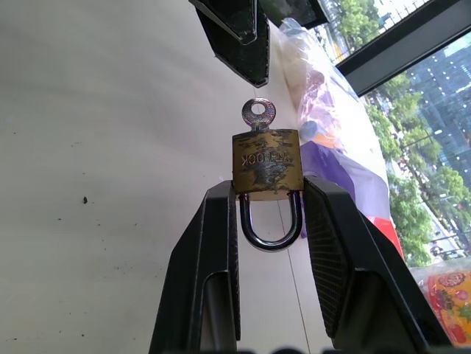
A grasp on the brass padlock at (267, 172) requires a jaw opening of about 2.4 centimetres.
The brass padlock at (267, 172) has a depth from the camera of 9.6 centimetres.
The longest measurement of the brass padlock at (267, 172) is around 5.7 centimetres.
